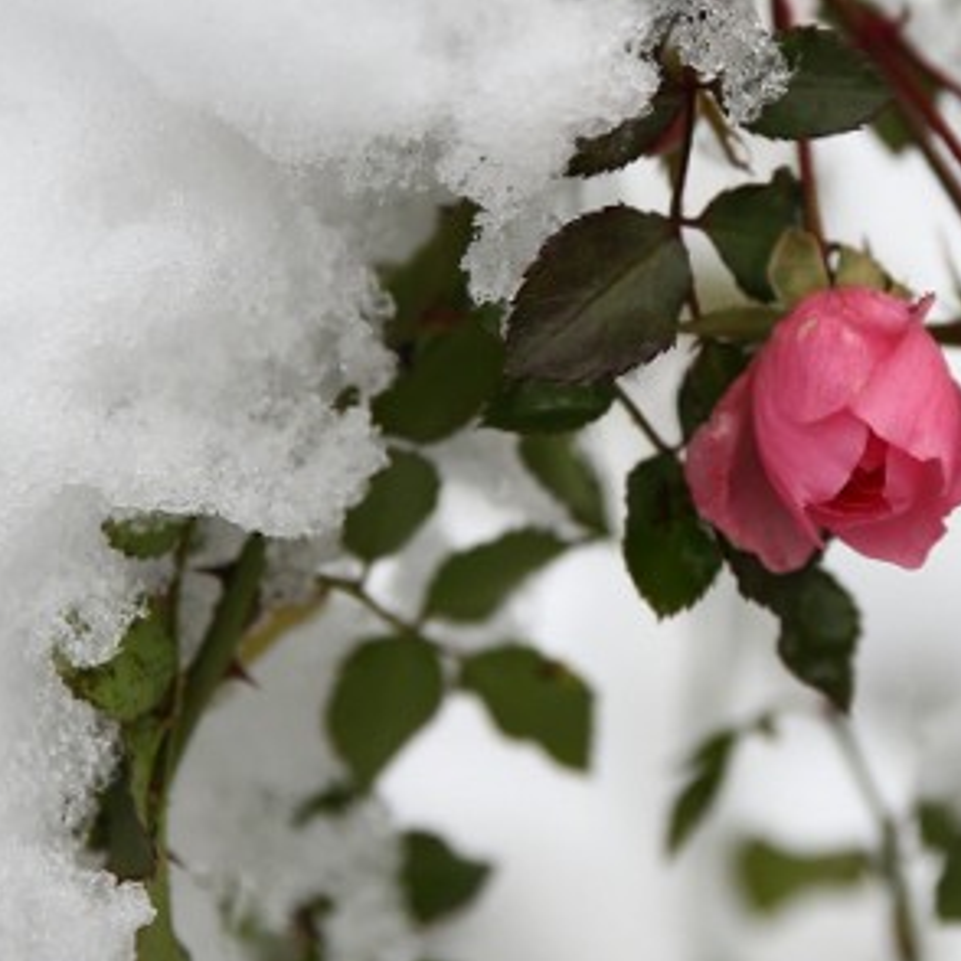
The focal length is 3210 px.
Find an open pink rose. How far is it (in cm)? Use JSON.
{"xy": [841, 436], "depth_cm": 36.0}
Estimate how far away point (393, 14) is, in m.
0.355
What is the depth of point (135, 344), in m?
0.367
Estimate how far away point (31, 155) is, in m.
0.365
